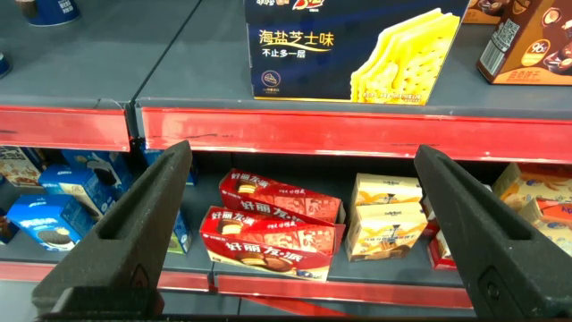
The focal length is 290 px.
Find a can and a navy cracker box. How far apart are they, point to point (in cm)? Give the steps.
Can: pixel (46, 12), depth ≈ 38.6 cm
Navy cracker box: pixel (356, 52), depth ≈ 23.5 cm
Gap across the image ≈ 39.1 cm
Depth gap = 38.6 − 23.5 = 15.1 cm
Distance = √(gap across the image² + depth gap²) = √(39.1² + 15.1²) = 41.9 cm
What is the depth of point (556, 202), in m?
0.50
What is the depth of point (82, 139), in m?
0.29
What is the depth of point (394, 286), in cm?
55.2
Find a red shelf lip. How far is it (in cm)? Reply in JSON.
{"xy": [300, 132], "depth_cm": 27.7}
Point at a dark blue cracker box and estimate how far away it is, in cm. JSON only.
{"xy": [50, 216], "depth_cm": 51.6}
